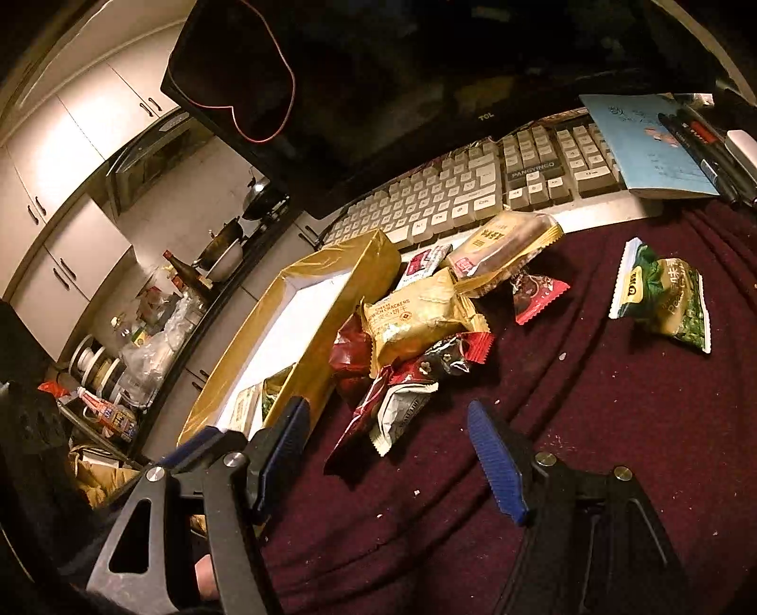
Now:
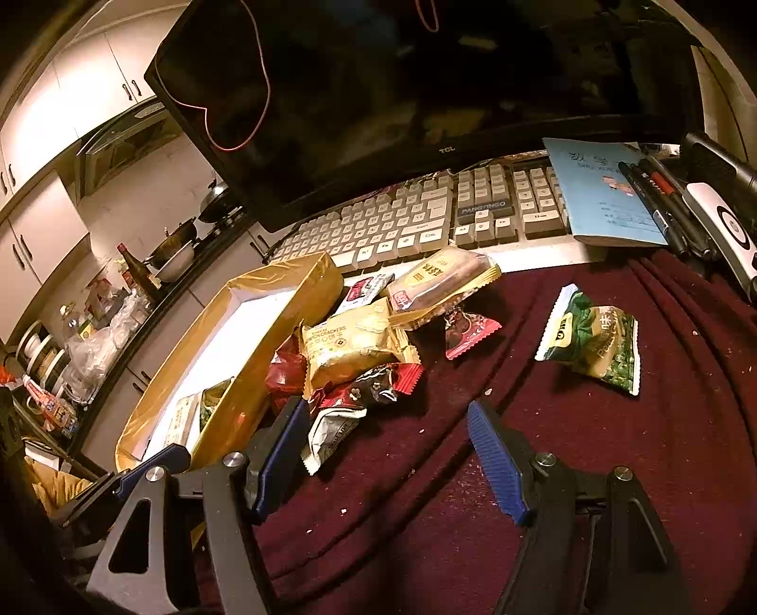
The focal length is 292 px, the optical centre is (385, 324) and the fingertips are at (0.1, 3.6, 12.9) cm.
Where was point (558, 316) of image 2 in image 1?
[627, 271]
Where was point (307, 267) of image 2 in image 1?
[361, 246]
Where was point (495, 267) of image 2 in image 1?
[556, 226]
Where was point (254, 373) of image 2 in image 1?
[317, 356]
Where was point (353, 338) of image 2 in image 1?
[419, 311]
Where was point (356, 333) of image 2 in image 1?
[421, 305]
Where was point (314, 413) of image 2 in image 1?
[382, 392]
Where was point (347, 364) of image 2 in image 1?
[415, 338]
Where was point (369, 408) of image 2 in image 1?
[441, 381]
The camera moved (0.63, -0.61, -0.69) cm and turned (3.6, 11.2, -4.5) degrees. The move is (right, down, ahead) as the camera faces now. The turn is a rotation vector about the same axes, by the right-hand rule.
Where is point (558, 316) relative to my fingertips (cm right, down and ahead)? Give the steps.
Same point in image 1: (627, 271)
Lens distortion: too large to triangulate
Depth by eye ~ 13.4 cm
Right of the camera ~ 9.1 cm
Down from the camera ~ -0.4 cm
From the fingertips = (right, down, depth) - fingertips = (9.1, -0.4, 13.4) - (0.1, 3.6, 12.9) = (9.0, -4.0, 0.5) cm
If I closed now, would that point be between the fingertips? no
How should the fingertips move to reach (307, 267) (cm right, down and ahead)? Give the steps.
Same point in image 1: (361, 246)
Lens distortion: small
Corrected for the turn = (361, 246) rotated by (-3.6, -11.2, 4.5) degrees = (308, 259)
Shift in y = 259 - 267 = -8 px, too small to triangulate
Depth by eye ~ 31.6 cm
Right of the camera ~ -8.8 cm
Down from the camera ~ -6.4 cm
From the fingertips = (right, down, depth) - fingertips = (-8.8, -6.4, 31.6) - (0.1, 3.6, 12.9) = (-8.9, -10.0, 18.7) cm
If I closed now, would that point be between the fingertips? no
